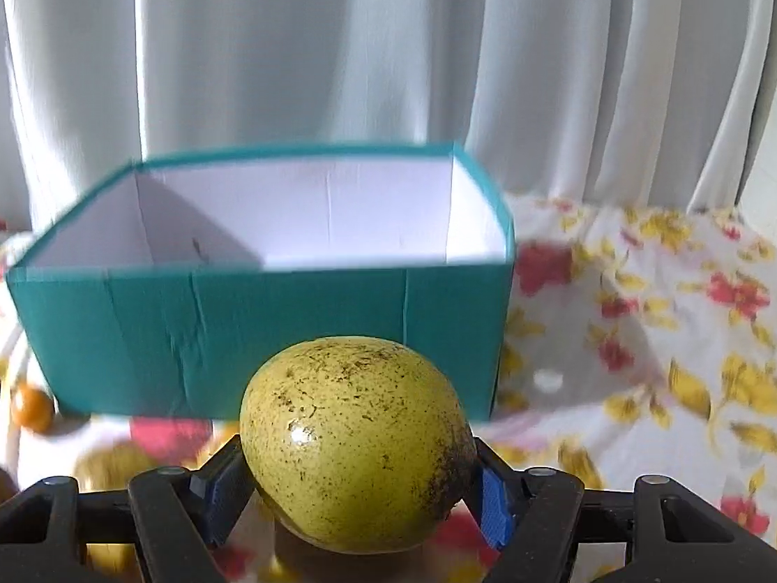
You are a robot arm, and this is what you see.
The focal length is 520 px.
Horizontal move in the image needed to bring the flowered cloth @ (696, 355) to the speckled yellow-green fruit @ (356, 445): left.
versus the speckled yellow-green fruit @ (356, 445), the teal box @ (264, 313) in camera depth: farther
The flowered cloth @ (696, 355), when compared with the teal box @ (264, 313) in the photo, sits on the right.
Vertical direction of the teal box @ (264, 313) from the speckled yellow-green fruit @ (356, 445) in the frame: up
